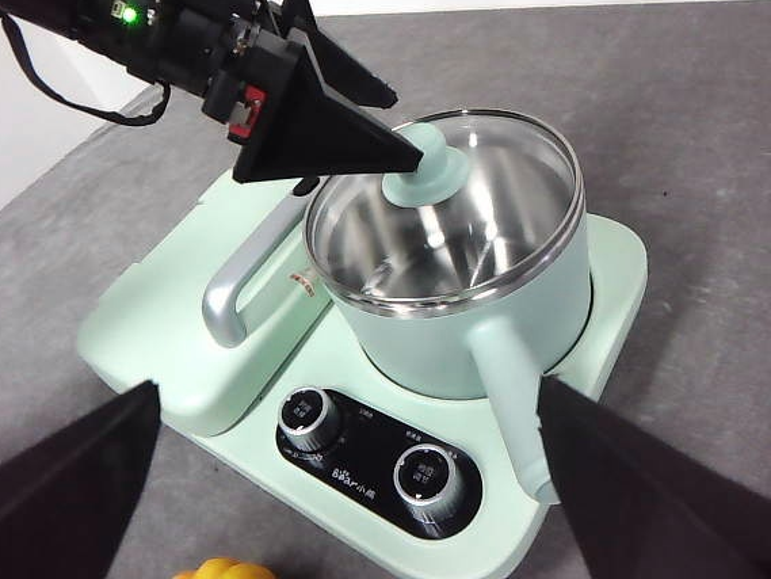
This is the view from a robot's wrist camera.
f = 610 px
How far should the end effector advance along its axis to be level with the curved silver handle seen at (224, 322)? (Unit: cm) Approximately 24.1 centimeters
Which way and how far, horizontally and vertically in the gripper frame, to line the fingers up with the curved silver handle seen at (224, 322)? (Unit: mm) 79 millimeters left, 110 millimeters down
